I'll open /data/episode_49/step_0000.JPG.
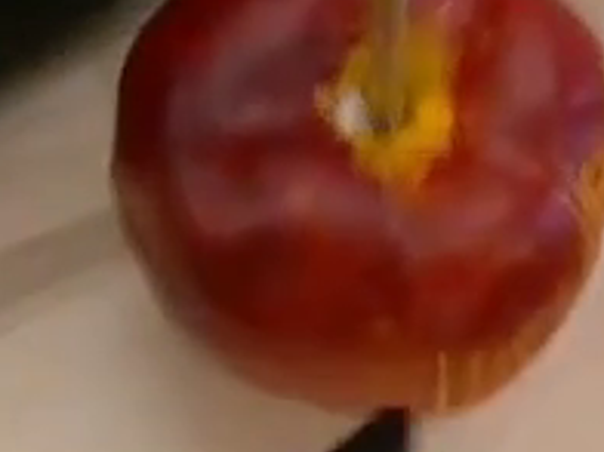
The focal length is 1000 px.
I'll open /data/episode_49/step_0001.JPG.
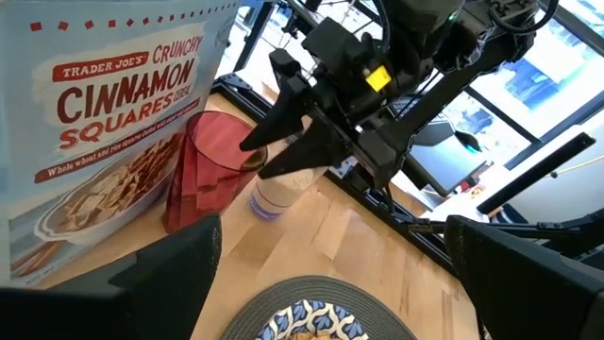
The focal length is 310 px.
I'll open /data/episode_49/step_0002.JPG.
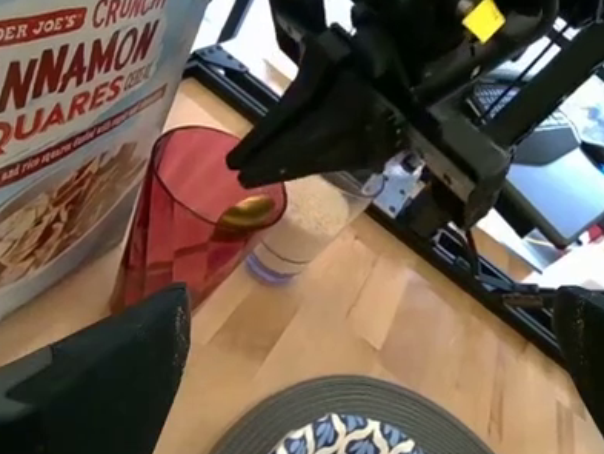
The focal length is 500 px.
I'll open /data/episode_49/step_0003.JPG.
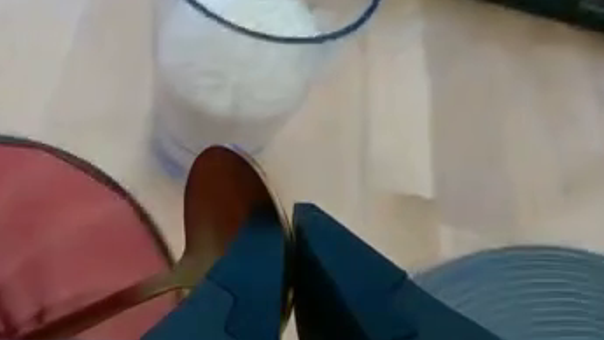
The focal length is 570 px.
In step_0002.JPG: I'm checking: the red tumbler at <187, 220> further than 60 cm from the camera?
no
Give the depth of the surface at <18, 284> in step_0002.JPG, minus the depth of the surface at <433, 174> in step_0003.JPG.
-5.3 cm
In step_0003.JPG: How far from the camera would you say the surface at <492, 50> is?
approx. 44.1 cm
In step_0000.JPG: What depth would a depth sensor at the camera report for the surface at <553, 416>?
approx. 19.4 cm
